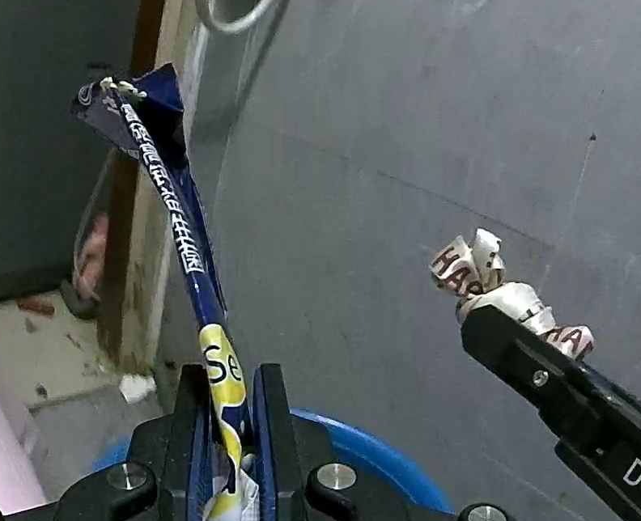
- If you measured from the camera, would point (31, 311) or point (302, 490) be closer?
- Point (302, 490).
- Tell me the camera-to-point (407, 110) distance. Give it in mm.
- 669 mm.
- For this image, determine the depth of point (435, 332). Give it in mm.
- 692 mm.
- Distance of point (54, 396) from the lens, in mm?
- 864 mm.
